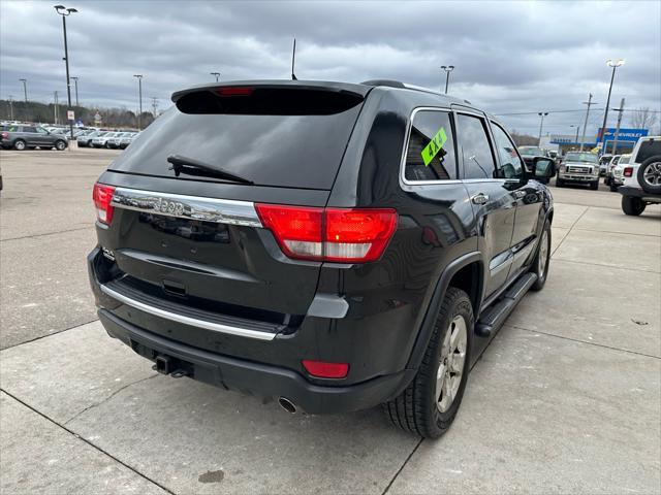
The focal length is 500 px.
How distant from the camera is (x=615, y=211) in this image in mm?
13953

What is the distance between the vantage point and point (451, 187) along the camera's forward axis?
262 centimetres

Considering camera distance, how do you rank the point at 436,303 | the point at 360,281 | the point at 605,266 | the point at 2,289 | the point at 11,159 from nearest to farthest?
1. the point at 360,281
2. the point at 436,303
3. the point at 2,289
4. the point at 605,266
5. the point at 11,159

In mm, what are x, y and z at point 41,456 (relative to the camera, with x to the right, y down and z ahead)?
(-1413, 1024, 2455)

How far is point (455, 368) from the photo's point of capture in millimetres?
2826

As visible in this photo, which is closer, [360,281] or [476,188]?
[360,281]

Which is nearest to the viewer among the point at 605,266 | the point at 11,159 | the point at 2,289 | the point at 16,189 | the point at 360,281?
the point at 360,281

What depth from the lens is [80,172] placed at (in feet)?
59.2

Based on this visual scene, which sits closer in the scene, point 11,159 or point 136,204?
point 136,204

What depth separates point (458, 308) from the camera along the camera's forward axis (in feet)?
8.57

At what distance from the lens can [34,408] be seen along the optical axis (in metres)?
2.85

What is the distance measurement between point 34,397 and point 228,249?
1.81 m

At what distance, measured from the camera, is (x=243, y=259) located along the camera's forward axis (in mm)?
2076

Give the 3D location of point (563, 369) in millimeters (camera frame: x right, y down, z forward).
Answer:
(1657, 871, 3568)

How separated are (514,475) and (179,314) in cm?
176

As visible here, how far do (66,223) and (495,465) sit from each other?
7.48m

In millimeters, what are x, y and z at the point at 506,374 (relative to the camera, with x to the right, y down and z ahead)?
(1217, 882, 3467)

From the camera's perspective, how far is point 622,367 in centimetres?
361

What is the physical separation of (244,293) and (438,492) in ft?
4.18

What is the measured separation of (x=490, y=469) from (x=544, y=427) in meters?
0.58

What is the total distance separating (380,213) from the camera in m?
2.01

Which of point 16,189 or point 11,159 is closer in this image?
point 16,189

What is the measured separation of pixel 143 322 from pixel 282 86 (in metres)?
1.31
